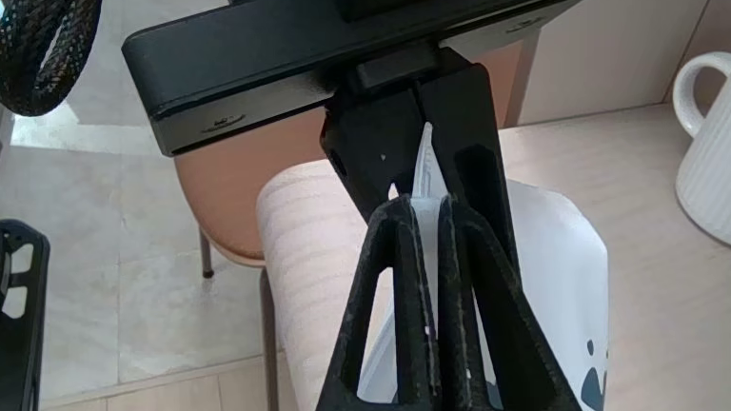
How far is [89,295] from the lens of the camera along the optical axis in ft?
4.202

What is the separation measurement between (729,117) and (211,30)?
0.321m

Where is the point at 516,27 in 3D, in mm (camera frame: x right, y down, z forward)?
(38, -45, 156)

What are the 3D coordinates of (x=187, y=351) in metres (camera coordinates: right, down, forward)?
(-0.346, 0.283, 1.176)

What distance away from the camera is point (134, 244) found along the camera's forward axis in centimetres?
137.7

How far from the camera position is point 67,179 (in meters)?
1.538

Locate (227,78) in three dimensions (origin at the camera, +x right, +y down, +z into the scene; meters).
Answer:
(-0.025, -0.023, 0.112)

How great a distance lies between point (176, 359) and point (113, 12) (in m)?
1.424

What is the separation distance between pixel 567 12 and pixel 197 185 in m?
0.571

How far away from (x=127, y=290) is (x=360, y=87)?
1279mm

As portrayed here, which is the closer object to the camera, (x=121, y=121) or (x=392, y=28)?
(x=392, y=28)

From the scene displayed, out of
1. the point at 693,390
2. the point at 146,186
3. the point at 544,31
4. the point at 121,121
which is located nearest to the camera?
the point at 693,390

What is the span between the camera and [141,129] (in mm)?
1668

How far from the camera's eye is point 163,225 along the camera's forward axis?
1.417 meters

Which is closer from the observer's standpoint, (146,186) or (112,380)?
(112,380)

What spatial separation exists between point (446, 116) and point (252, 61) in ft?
0.146

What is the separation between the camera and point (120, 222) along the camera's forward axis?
142.6cm

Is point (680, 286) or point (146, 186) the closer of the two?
point (680, 286)

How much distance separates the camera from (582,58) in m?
0.417

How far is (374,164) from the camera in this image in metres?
0.138

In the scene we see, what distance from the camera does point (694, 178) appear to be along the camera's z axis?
0.368 metres

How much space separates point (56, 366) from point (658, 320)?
3.768 feet

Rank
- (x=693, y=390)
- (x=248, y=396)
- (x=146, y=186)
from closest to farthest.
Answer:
(x=693, y=390) → (x=248, y=396) → (x=146, y=186)
